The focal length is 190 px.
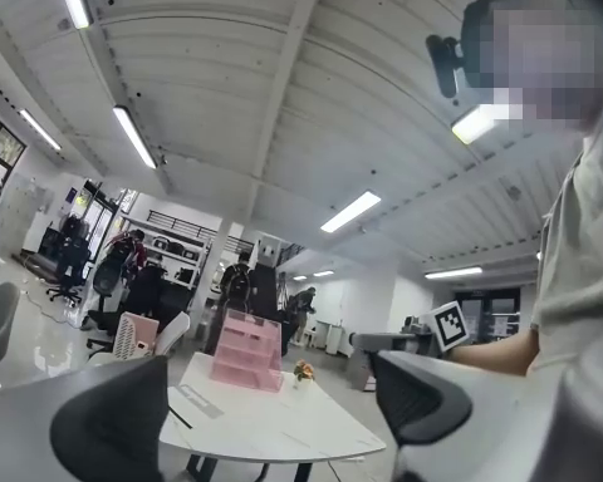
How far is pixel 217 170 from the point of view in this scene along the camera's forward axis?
112.15 inches

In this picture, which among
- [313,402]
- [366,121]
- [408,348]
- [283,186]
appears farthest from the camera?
[283,186]

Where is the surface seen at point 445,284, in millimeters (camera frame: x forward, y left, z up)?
(4500, -3896, -1040)

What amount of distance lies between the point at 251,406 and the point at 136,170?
462.7cm

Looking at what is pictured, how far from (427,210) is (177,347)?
4.325 meters

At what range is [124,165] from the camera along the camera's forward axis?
2852mm

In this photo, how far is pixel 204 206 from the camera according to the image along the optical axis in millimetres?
3874

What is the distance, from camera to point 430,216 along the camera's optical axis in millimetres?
2678

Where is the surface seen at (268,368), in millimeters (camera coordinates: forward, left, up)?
(689, 130, -544)

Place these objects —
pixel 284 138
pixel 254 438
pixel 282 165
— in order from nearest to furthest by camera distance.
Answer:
1. pixel 254 438
2. pixel 284 138
3. pixel 282 165

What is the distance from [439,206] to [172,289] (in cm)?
400.1

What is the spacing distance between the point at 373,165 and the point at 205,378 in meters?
2.471

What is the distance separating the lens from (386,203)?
2.747 meters

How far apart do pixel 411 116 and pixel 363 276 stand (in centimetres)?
395.6

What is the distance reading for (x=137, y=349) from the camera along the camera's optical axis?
2.662 ft

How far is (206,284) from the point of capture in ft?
11.047

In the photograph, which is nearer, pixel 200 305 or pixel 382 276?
pixel 200 305

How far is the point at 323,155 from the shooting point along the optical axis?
7.244 feet

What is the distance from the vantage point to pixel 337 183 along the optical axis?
262.7 centimetres

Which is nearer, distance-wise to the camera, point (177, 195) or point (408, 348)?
point (408, 348)

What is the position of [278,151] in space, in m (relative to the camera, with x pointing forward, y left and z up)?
(2.289, 0.266, 1.132)

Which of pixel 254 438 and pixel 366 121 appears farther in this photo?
pixel 366 121

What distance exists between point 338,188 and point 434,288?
145.80 inches
